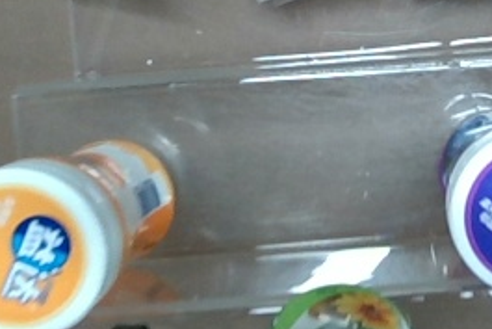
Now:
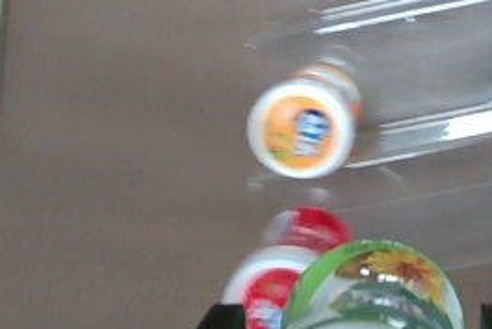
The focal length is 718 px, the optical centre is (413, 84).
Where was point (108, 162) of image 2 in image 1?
out of view
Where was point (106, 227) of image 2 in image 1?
out of view
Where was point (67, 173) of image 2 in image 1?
out of view
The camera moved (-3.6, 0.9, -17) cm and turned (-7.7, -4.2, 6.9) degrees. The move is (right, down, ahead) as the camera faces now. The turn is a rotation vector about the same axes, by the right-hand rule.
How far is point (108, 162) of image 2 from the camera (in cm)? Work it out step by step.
Same point in image 1: out of view, so can't triangulate
Depth ≈ 58.6 cm
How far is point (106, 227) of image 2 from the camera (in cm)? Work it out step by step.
Same point in image 1: out of view, so can't triangulate
Depth ≈ 59.5 cm
